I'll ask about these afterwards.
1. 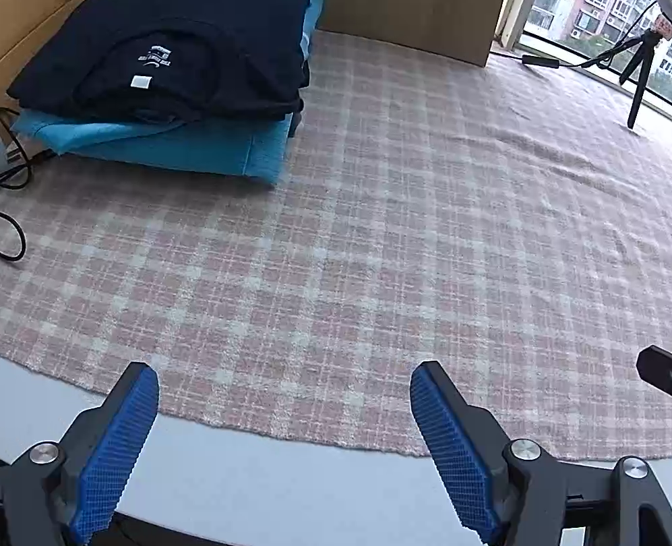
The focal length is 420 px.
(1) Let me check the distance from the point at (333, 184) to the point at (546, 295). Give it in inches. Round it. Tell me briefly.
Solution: Roughly 10 inches.
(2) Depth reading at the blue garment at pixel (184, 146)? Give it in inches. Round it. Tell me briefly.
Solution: Roughly 14 inches from the viewpoint.
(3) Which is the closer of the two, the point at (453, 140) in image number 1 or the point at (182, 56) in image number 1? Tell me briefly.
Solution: The point at (182, 56) in image number 1 is in front.
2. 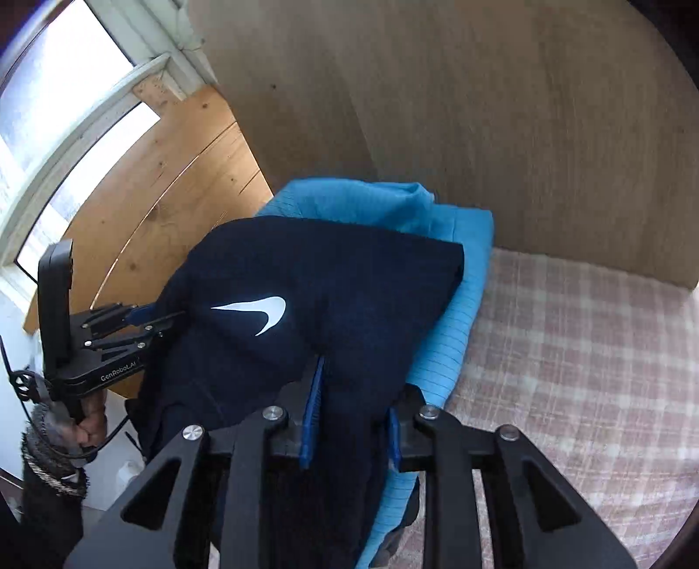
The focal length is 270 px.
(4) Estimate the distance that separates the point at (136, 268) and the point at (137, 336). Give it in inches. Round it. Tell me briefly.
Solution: My estimate is 7 inches.
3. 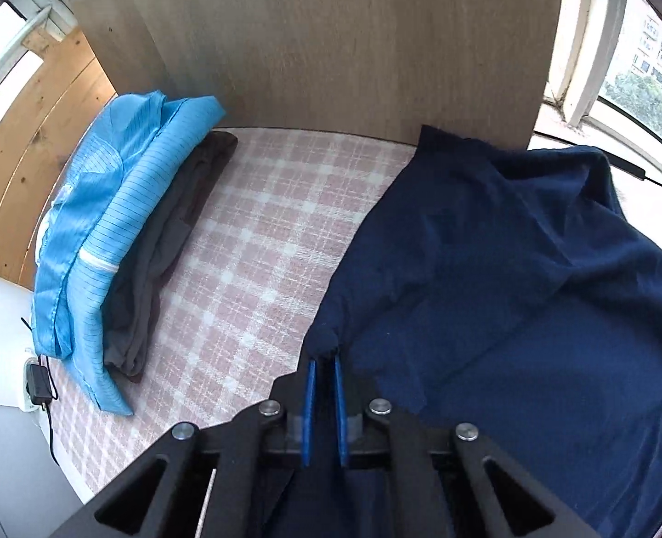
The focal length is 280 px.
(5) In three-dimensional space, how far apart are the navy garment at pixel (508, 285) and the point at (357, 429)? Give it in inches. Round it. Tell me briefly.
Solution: I'd say 6 inches.
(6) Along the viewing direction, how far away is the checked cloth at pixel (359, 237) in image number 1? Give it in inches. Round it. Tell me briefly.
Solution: 15 inches.
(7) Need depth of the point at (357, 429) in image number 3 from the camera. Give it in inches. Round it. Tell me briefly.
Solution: Roughly 3 inches.
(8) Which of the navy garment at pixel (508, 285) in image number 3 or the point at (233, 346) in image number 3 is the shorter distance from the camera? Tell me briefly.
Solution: Closer: the navy garment at pixel (508, 285) in image number 3
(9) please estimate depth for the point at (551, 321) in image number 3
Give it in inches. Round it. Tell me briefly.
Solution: It's about 6 inches away.
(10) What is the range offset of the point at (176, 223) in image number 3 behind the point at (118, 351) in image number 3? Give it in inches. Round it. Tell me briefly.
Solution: Around 2 inches deeper.
